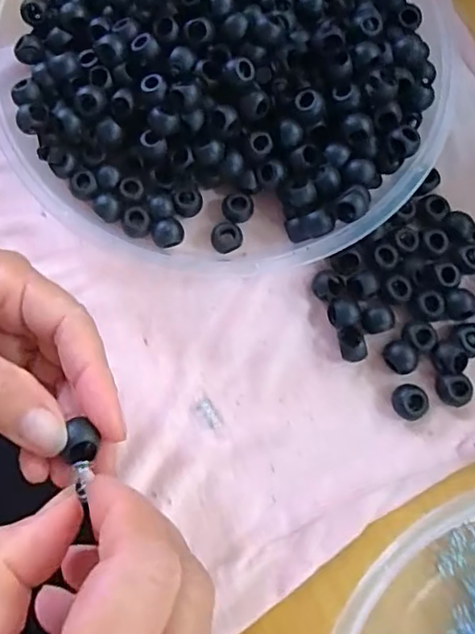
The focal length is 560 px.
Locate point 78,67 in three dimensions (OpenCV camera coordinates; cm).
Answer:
(-8.0, -12.7, 25.7)

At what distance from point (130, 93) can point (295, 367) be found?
156mm

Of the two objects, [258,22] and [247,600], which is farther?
[247,600]

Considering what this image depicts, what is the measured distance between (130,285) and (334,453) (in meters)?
0.124

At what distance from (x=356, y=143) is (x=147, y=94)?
104 mm

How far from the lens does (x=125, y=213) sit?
0.271m

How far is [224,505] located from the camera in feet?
0.894

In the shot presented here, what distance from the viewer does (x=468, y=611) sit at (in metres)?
0.274

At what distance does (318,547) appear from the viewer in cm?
27.3

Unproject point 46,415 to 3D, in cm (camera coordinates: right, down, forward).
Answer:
(-6.7, 3.2, 20.1)

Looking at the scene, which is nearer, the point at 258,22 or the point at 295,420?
the point at 258,22

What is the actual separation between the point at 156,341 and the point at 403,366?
117 mm

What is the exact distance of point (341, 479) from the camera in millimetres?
277

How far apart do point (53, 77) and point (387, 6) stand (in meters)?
0.176

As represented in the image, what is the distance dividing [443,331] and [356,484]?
0.272 feet

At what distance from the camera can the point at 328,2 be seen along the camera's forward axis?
0.269m

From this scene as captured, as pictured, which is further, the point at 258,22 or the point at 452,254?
the point at 452,254

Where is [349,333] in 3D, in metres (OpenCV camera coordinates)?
(0.051, 0.004, 0.273)

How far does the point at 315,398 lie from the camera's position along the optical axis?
0.281 meters

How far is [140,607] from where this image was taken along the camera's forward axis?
0.506 feet

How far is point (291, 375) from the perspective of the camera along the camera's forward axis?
0.918ft
